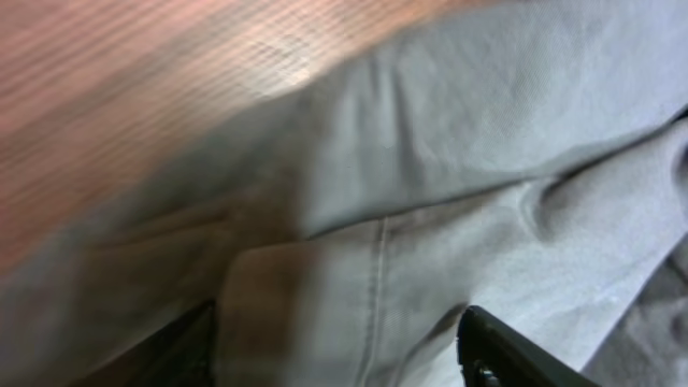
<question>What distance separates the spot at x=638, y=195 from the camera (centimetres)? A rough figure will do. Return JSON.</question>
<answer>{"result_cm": 19}</answer>
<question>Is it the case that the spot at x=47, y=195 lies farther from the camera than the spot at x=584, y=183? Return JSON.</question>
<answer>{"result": false}</answer>
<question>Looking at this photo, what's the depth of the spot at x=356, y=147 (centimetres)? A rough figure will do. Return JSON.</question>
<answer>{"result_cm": 14}</answer>
